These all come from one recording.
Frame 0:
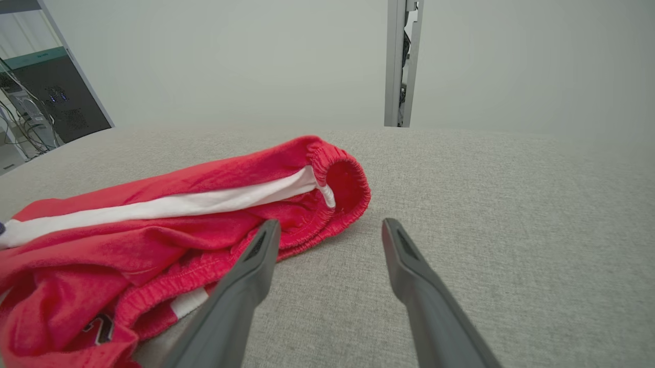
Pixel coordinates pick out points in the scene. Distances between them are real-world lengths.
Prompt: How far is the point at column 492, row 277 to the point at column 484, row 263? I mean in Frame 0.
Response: 0.9 centimetres

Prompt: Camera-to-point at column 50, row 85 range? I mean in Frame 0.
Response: 104.9 centimetres

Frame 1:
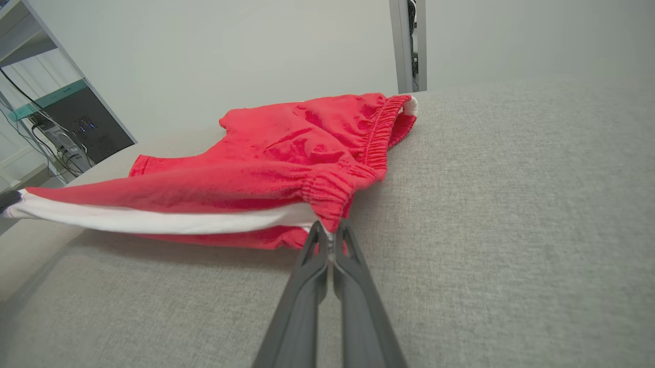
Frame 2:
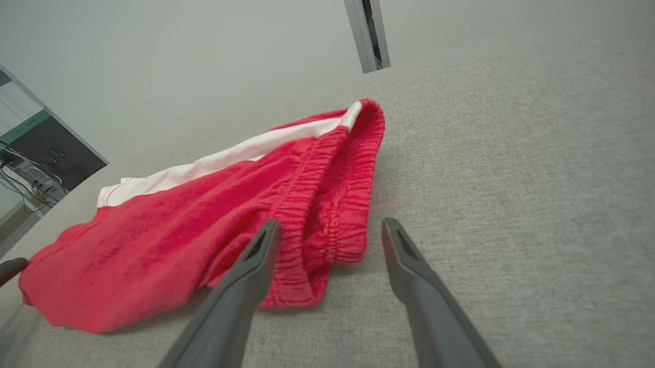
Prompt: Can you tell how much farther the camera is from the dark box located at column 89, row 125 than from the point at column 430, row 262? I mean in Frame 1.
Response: 105.4 centimetres

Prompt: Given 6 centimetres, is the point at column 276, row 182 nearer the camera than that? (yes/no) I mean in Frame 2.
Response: No

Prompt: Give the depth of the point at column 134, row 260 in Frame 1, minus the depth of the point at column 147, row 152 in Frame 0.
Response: -15.2 centimetres

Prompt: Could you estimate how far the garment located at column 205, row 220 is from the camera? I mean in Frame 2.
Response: 15.6 centimetres

